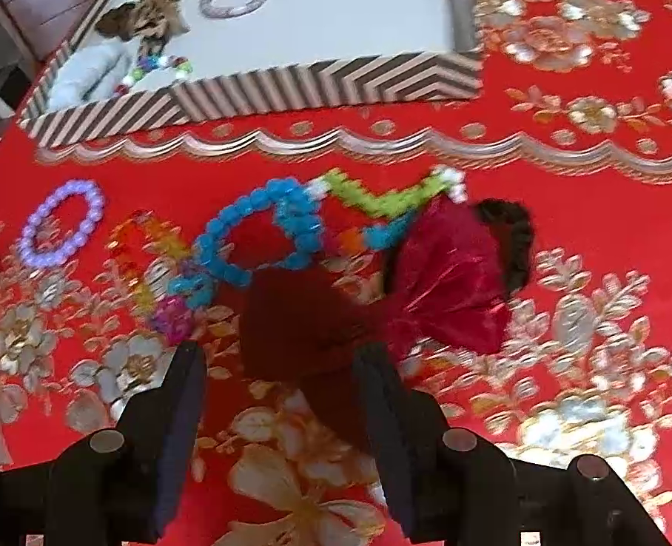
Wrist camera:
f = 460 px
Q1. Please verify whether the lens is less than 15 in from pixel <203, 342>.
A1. Yep.

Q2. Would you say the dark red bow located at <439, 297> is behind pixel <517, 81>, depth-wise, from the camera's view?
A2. Nope.

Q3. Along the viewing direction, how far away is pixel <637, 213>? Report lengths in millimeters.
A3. Looks like 192 mm.

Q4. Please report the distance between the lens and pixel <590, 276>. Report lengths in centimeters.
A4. 18.7 cm.

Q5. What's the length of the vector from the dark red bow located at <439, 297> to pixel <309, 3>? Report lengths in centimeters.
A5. It's about 25.4 cm.

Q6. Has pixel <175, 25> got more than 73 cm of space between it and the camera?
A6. Nope.

